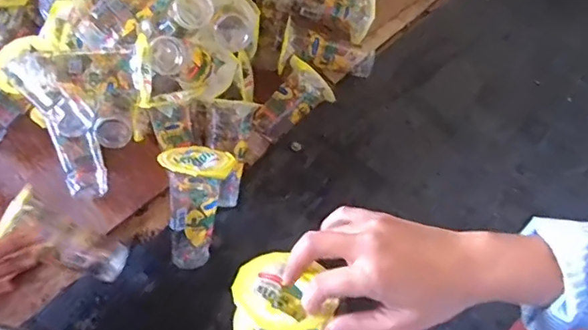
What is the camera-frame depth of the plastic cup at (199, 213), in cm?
53.5
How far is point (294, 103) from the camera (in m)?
0.59
